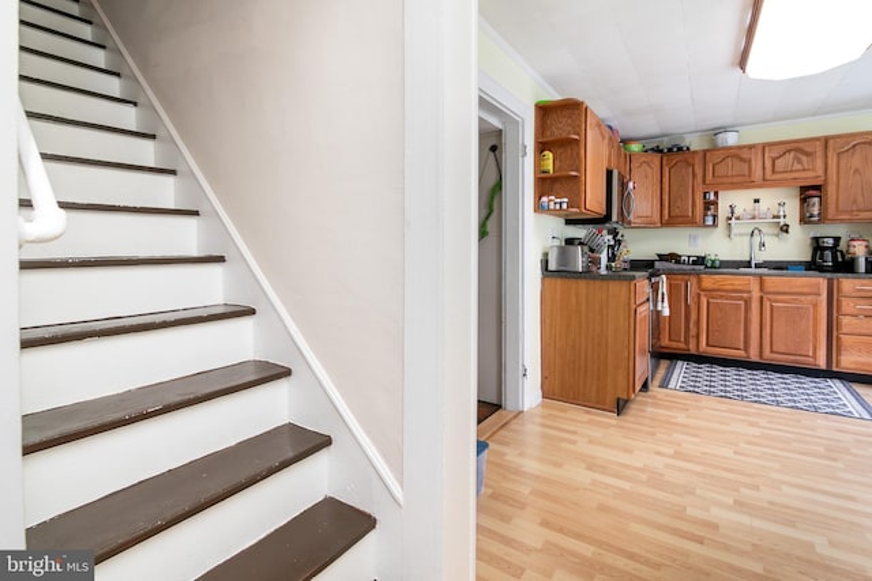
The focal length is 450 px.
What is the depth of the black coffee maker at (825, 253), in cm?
406.6
